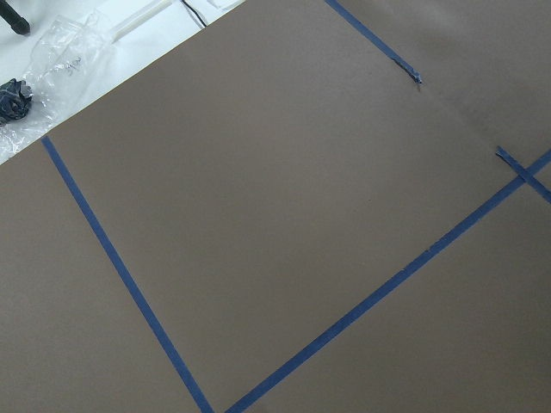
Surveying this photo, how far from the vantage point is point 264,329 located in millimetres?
397

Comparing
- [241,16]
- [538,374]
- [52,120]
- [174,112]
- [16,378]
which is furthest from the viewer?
[52,120]

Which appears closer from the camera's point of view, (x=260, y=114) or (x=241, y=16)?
(x=260, y=114)

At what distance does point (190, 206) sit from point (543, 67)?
16.99 inches

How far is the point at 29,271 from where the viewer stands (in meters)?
0.445

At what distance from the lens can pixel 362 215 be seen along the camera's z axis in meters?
0.424

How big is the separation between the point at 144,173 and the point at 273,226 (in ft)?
0.549

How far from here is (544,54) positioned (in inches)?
18.10

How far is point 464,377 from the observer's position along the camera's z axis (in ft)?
1.194

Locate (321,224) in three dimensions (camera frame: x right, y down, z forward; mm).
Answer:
(49, 16, 426)

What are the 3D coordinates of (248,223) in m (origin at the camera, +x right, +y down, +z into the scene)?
(-0.030, 0.016, 0.435)

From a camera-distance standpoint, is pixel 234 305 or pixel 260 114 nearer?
pixel 234 305

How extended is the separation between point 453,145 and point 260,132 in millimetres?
215

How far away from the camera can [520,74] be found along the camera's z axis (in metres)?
0.455

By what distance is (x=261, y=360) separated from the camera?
1.273ft

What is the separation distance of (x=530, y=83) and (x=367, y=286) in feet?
0.982

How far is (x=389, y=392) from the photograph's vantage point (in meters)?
0.367

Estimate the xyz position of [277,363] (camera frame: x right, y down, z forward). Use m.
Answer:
(0.002, 0.149, 0.386)

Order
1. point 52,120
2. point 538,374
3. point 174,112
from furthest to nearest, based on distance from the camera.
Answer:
1. point 52,120
2. point 174,112
3. point 538,374

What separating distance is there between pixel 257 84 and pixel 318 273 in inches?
9.52

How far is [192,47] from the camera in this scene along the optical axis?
519 millimetres

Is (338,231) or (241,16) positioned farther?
(241,16)

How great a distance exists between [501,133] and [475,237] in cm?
12.4
